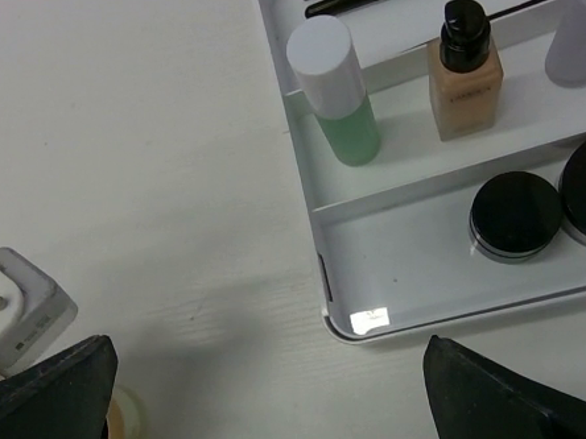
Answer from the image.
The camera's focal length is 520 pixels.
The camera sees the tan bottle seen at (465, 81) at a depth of 26.1 cm.
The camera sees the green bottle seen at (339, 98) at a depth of 25.2 cm.
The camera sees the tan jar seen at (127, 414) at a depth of 36.1 cm.
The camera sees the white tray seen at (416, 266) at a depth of 31.7 cm.
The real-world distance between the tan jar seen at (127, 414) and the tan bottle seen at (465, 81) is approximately 29.5 cm.
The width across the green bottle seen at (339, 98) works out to 2.9 cm.
